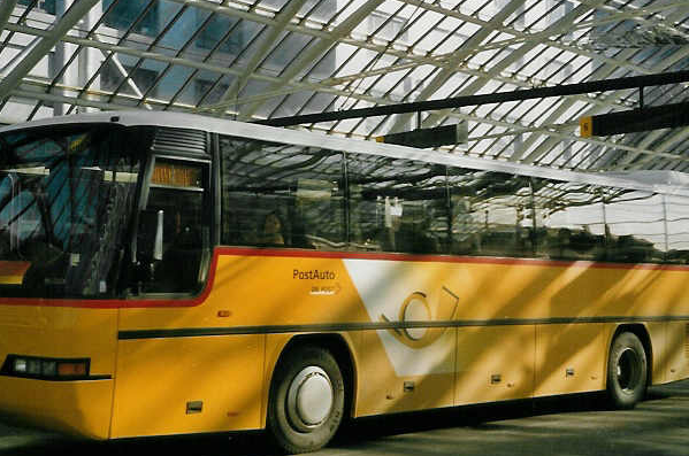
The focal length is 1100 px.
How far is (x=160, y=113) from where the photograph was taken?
969cm

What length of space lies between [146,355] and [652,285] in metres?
8.58

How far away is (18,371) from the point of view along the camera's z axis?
351 inches

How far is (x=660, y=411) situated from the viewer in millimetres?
14238

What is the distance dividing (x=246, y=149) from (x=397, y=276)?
2.35 metres

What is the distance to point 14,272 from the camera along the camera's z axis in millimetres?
9243

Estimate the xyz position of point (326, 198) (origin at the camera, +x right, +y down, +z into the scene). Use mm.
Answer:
(-182, -297, 10910)

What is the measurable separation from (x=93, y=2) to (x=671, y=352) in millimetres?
17733

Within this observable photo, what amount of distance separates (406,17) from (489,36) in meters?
3.72

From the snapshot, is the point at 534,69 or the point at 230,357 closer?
the point at 230,357

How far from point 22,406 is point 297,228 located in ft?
10.0

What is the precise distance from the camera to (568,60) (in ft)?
138

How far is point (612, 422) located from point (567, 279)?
6.12 ft

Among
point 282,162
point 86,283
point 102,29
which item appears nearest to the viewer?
point 86,283

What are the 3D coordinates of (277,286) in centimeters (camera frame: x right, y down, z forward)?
(-62, 55, 1030)

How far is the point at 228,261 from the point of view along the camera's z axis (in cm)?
984

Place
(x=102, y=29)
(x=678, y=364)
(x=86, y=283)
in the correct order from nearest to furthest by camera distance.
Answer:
1. (x=86, y=283)
2. (x=678, y=364)
3. (x=102, y=29)

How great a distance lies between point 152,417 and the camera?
30.1 feet

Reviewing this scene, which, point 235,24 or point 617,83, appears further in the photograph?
point 235,24

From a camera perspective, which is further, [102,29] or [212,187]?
[102,29]

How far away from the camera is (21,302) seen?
8.99 meters

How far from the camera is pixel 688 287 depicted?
16.0 m

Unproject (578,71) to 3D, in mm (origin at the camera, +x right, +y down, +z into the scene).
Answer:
(9157, -6136, 42634)
